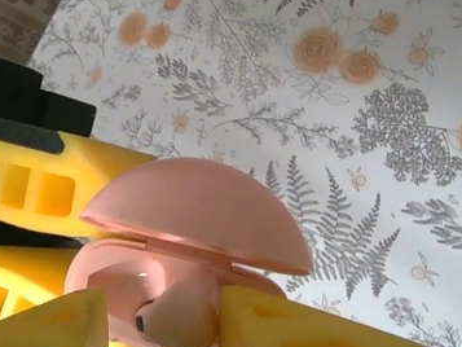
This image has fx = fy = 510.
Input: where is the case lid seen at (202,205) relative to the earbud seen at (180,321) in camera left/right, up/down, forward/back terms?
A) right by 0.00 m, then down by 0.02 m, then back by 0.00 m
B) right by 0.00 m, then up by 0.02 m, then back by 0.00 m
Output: B)
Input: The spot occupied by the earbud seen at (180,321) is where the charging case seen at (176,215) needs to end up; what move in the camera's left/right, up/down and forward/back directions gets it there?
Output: right by 0.00 m, then down by 0.02 m, then forward by 0.00 m
